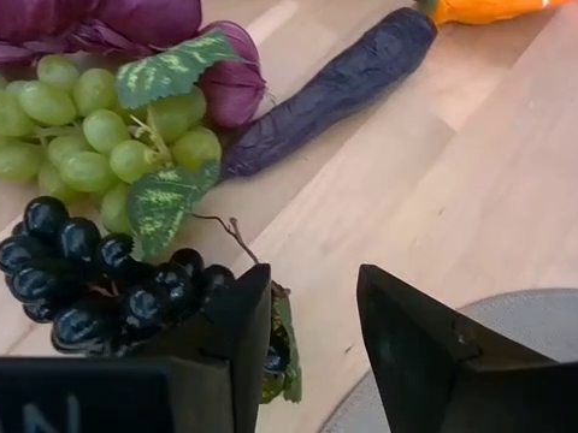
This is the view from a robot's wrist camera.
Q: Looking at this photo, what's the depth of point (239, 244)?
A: Approx. 23.2 cm.
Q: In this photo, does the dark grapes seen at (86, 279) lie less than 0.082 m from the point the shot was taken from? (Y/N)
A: N.
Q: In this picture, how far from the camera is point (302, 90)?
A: Approx. 23.2 cm.
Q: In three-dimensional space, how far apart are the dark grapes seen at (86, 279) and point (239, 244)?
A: Approx. 8.7 cm.
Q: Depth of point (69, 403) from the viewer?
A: Approx. 3.5 cm.
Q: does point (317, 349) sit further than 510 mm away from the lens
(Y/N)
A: N.
